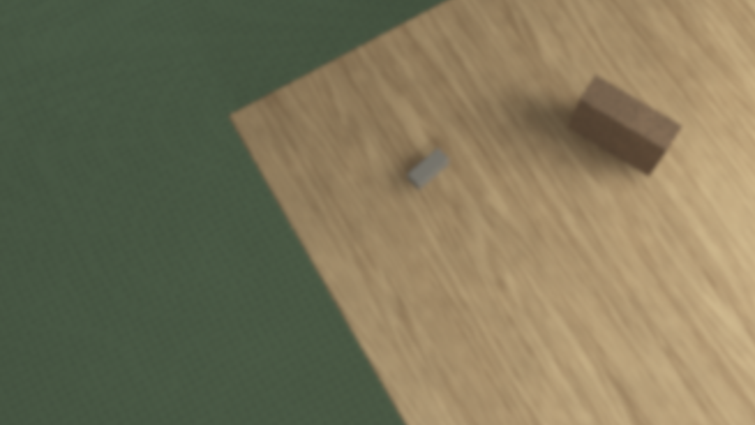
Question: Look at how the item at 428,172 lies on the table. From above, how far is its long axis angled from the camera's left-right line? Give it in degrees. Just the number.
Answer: 42

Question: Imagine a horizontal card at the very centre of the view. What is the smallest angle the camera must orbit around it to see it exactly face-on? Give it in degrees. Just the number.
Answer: 19

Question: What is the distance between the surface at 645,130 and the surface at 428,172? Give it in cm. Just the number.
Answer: 26.5

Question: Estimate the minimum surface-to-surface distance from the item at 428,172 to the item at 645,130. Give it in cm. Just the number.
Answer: 16.1

